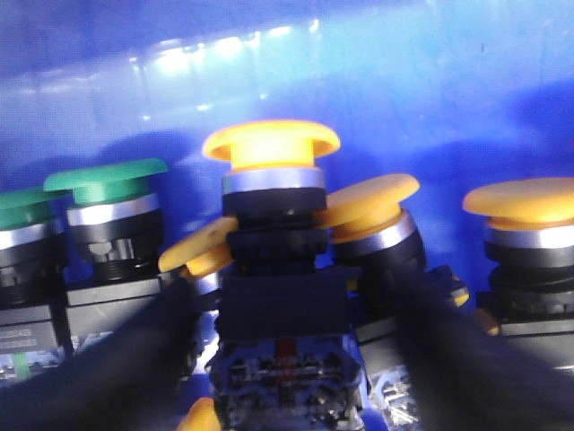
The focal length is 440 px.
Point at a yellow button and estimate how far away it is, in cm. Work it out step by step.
Position in the image: (273, 143)
Endpoints: (203, 147), (339, 140)
Span in pixels = sqrt((339 - 203)**2 + (147 - 140)**2) = 136 px
Real span ~ 3.7 cm
Distance from the camera = focal length * real span / span in pixels = 440 * 3.7 / 136 = 12.0 cm
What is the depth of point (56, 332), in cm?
14.5
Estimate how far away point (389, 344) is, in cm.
13.3
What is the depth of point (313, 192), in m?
0.11
